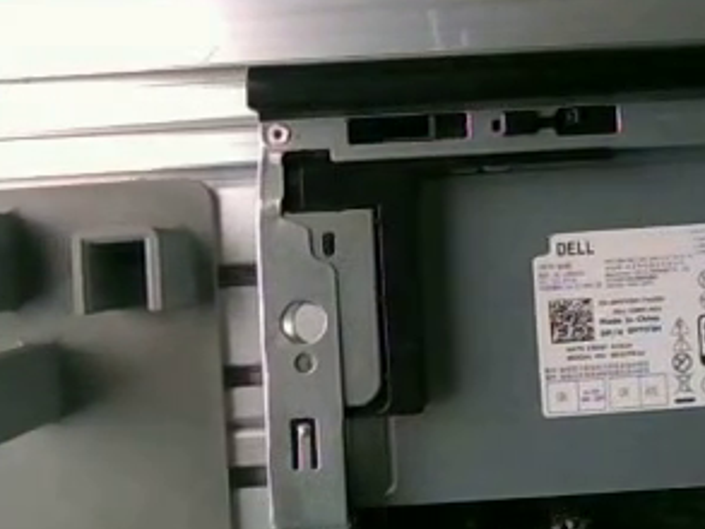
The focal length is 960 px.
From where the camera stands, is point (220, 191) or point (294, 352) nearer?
point (294, 352)

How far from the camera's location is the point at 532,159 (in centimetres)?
21.4

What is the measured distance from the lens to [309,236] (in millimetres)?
212

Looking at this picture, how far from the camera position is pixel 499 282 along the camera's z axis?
0.721ft

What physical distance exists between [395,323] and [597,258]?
0.049m

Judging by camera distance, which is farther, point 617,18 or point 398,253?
point 617,18

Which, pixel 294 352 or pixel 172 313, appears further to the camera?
pixel 172 313

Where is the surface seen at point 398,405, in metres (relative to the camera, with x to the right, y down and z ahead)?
(0.011, 0.031, 0.215)

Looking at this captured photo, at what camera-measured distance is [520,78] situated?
0.206 meters

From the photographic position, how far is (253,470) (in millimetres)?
390

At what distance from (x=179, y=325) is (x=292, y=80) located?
19.5 cm

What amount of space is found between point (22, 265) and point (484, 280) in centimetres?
23.3

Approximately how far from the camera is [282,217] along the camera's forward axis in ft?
0.696

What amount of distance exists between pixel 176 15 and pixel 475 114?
21.3 centimetres

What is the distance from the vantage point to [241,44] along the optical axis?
1.262ft

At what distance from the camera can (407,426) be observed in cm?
22.3

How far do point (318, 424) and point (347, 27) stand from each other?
0.211m

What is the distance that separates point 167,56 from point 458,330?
0.713 feet

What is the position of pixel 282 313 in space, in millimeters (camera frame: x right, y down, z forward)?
(-15, 10, 213)

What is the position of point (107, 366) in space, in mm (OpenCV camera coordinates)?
(-94, 39, 389)

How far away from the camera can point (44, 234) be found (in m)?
0.391
